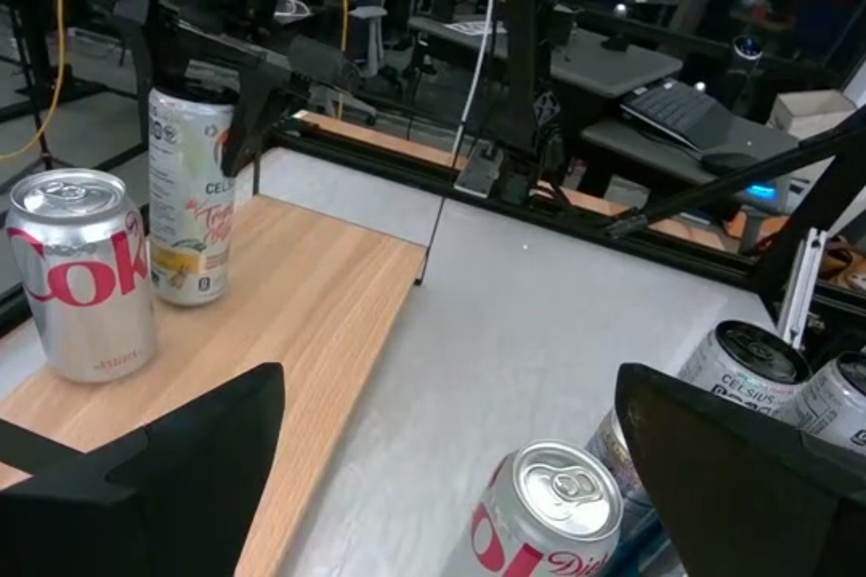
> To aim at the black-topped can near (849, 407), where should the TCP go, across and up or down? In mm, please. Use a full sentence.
Move the gripper 255 mm to the right and 112 mm down.
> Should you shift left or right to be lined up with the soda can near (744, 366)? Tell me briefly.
The answer is right.
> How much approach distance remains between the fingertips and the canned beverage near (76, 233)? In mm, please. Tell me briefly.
Around 165 mm to go.
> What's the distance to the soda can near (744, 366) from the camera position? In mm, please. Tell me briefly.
Roughly 301 mm from the viewpoint.
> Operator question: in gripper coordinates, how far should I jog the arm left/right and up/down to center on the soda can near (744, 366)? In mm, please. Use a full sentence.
The gripper should go 191 mm to the right and 87 mm down.
